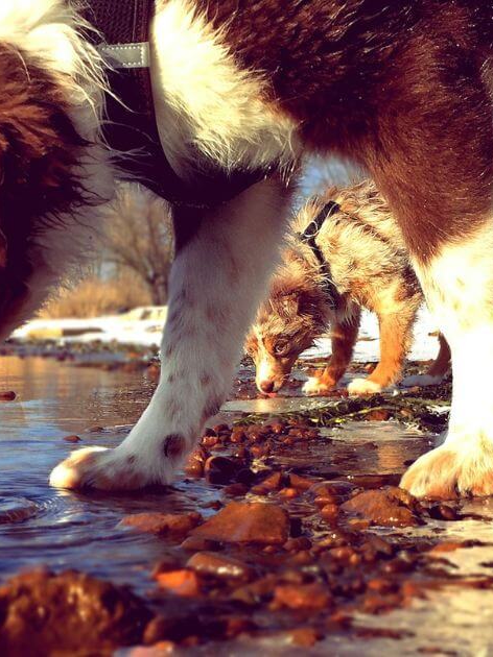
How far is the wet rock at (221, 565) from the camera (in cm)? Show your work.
Endpoints: (187, 560), (250, 571)
Real span ≈ 2.5 cm
Span in pixels = √((250 - 187)² + (571 - 560)²) = 64 px
Focal length ≈ 970 px
Distance = focal length × real span / span in pixels = 970 × 2.5 / 64 = 37.9 cm
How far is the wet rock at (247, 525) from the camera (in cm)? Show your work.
Endpoints: (192, 530), (291, 530)
Real span ≈ 4.6 cm
Span in pixels = 291 - 192 = 99 px
Distance = focal length × real span / span in pixels = 970 × 4.6 / 99 = 45.1 cm
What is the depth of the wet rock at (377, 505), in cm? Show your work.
Endpoints: (340, 507), (414, 507)
Real span ≈ 3.8 cm
Span in pixels = 414 - 340 = 74 px
Distance = focal length × real span / span in pixels = 970 × 3.8 / 74 = 49.8 cm
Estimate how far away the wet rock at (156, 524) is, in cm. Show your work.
Endpoints: (120, 523), (202, 522)
Real span ≈ 4.0 cm
Span in pixels = √((202 - 120)² + (523 - 522)²) = 82 px
Distance = focal length × real span / span in pixels = 970 × 4.0 / 82 = 47.3 cm
